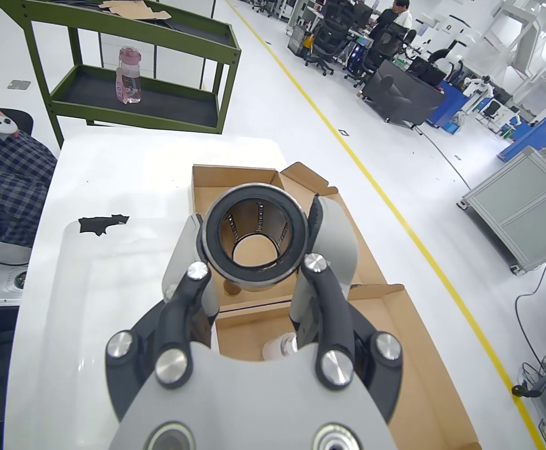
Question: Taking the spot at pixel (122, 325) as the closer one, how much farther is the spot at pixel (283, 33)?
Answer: 403 cm.

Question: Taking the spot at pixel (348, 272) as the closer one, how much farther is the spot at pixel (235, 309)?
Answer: 25 cm.

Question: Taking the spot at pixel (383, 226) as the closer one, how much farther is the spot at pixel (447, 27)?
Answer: 100 cm.

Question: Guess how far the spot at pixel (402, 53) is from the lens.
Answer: 340 cm.

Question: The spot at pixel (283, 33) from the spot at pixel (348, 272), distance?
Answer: 593 cm.

